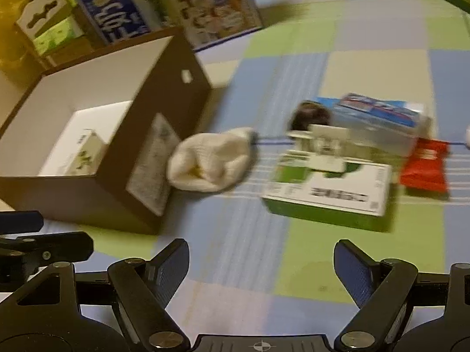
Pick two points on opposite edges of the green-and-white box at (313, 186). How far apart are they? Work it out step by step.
Real size ≈ 11.2 cm
Opposite edges: (270, 180), (387, 198)
Size in the image = √((387 - 270)² + (198 - 180)²) = 118 px
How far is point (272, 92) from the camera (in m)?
0.444
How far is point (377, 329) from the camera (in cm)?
6.0
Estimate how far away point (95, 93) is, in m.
0.540
